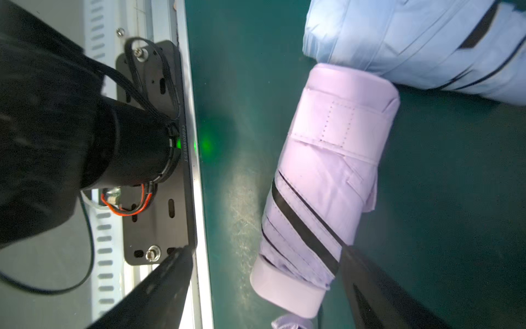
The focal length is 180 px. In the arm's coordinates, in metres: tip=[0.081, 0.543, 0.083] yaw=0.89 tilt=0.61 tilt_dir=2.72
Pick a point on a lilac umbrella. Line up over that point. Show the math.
Lilac umbrella: pixel (328, 170)
Spot straight below the gripper: (270, 245)
Error right in the image ≈ 0.036 m
Error up in the image ≈ 0.046 m
Image right, in the arm's axes = (cos(yaw), sin(yaw)) = (cos(0.89), sin(0.89)) = (0.629, 0.777)
Image up, in the arm's axes = (-sin(yaw), cos(yaw)) = (-0.777, 0.629)
Move = error right * image right + error up * image up = 0.036 * (0.629, 0.777) + 0.046 * (-0.777, 0.629) = (-0.013, 0.057) m
New position = tip + move = (0.081, 0.543) + (-0.013, 0.057) = (0.068, 0.600) m
Length of the move = sqrt((-0.013)^2 + 0.057^2) = 0.058 m
Lined up before the move (within 0.02 m)? 0.058 >= 0.02, so no
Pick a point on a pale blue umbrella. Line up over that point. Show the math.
Pale blue umbrella: pixel (412, 43)
Spot straight below the gripper: (270, 245)
Error right in the image ≈ 0.091 m
Error up in the image ≈ 0.121 m
Image right, in the arm's axes = (cos(yaw), sin(yaw)) = (cos(0.89), sin(0.89)) = (0.629, 0.777)
Image up, in the arm's axes = (-sin(yaw), cos(yaw)) = (-0.777, 0.629)
Move = error right * image right + error up * image up = 0.091 * (0.629, 0.777) + 0.121 * (-0.777, 0.629) = (-0.037, 0.147) m
New position = tip + move = (0.081, 0.543) + (-0.037, 0.147) = (0.044, 0.690) m
Length of the move = sqrt((-0.037)^2 + 0.147^2) = 0.152 m
Lined up before the move (within 0.02 m)? 0.152 >= 0.02, so no
